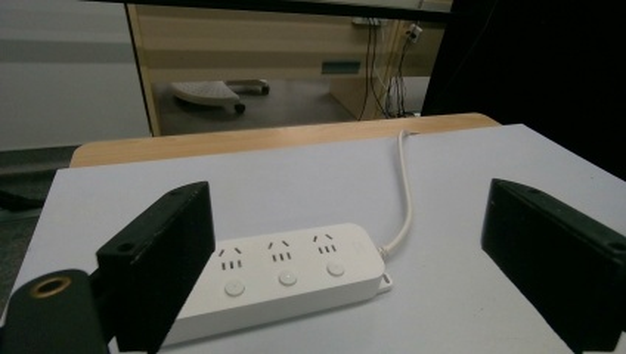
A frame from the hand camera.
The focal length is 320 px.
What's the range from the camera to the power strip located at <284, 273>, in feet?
0.9 feet from the camera.
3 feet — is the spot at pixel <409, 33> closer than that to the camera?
No
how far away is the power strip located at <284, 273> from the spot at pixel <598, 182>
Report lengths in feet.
About 1.8 feet, straight-line.
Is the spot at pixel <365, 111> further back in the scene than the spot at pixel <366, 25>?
Yes
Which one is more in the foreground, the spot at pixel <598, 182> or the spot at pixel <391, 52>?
That's the spot at pixel <598, 182>.
